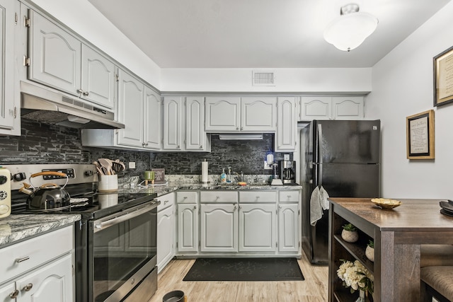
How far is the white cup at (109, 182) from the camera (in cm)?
218.2
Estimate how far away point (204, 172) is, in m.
3.428
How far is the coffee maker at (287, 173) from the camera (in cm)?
335.7
